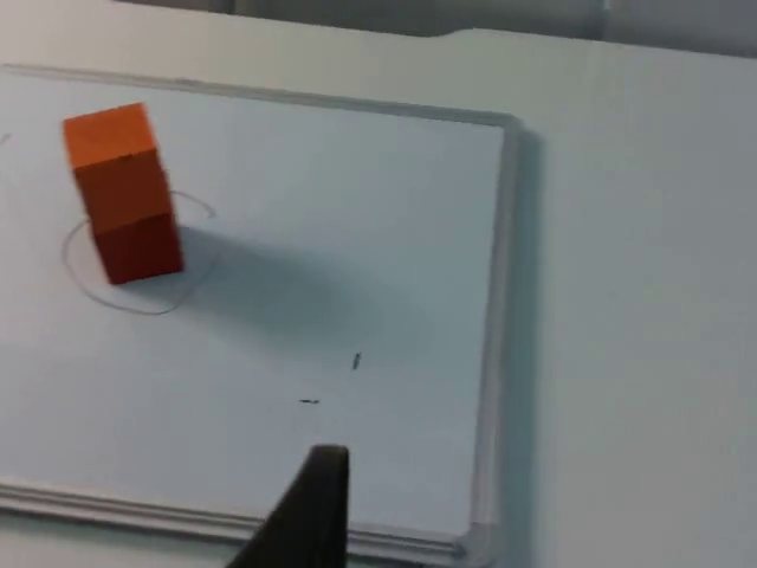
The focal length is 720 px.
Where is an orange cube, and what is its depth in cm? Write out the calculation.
Pixel: (111, 147)
Endpoints: (100, 111), (149, 276)
Span in the image = √((149 − 100)² + (276 − 111)²) = 172 px
Physical span ≈ 10.9 cm
Distance = focal length × physical span / span in the image = 720 × 10.9 / 172 = 45.6 cm
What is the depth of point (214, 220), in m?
0.528
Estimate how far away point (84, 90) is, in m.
0.634
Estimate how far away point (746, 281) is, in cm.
50.8
